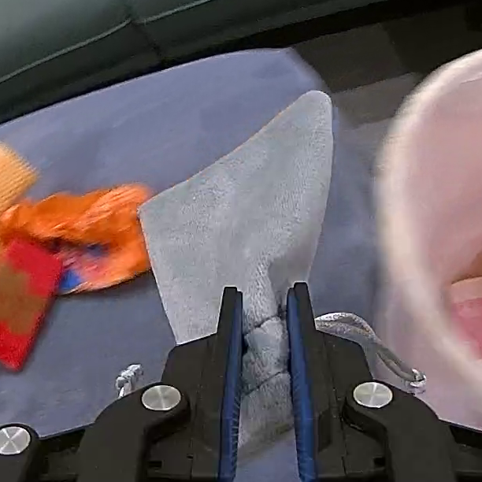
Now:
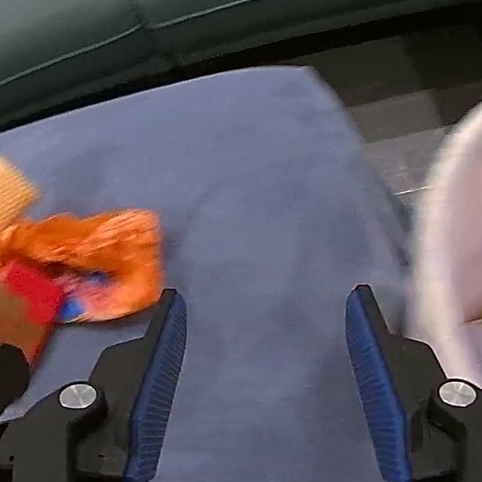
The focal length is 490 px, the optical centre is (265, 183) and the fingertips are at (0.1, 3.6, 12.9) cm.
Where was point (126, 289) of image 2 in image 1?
[122, 258]
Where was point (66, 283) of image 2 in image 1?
[65, 257]
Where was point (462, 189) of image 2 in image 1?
[427, 149]
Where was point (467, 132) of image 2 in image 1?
[427, 92]
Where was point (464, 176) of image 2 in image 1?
[428, 135]
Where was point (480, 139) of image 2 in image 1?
[442, 99]
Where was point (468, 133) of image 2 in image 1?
[428, 93]
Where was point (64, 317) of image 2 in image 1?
[63, 288]
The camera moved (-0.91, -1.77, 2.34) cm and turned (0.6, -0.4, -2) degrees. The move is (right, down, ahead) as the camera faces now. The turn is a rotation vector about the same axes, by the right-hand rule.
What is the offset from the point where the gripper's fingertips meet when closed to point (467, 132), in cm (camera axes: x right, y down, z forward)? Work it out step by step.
In image 1: (427, 92)
Lens distortion: too large to triangulate
Estimated depth ≈ 22.7 cm
Right of the camera ≈ 10.0 cm
Down from the camera ≈ -2.5 cm
Offset = (right, down, depth) - fingertips = (10.0, -2.5, 22.7) - (0.1, 3.6, 12.9) = (9.9, -6.1, 9.8) cm
If I closed now, would that point be between the fingertips? no
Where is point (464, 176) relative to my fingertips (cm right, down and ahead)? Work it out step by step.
In image 1: (428, 135)
Lens distortion: too large to triangulate
Estimated depth ≈ 22.6 cm
Right of the camera ≈ 9.7 cm
Down from the camera ≈ -0.4 cm
Offset = (right, down, depth) - fingertips = (9.7, -0.4, 22.6) - (0.1, 3.6, 12.9) = (9.6, -4.0, 9.7) cm
If I closed now, would that point be between the fingertips? no
